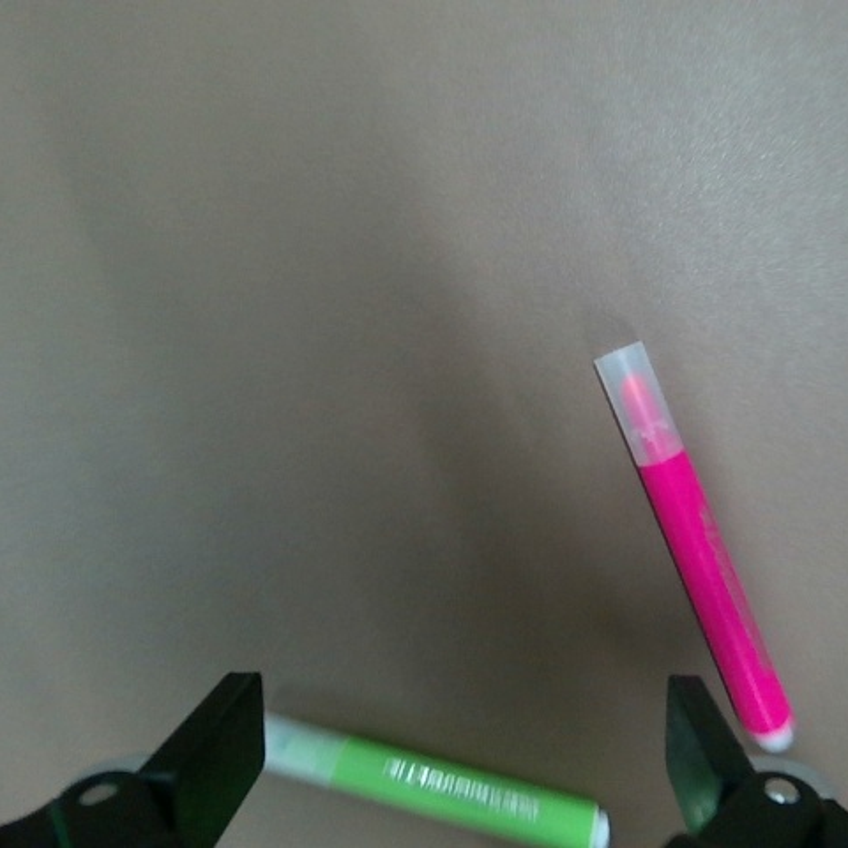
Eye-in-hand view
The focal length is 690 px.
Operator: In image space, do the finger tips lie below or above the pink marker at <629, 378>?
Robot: below
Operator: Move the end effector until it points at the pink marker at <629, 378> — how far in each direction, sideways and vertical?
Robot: 0.046 m right; 0.074 m up
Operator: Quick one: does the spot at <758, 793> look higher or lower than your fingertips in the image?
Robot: lower
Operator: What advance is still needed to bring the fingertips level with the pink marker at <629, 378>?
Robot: 0.049 m
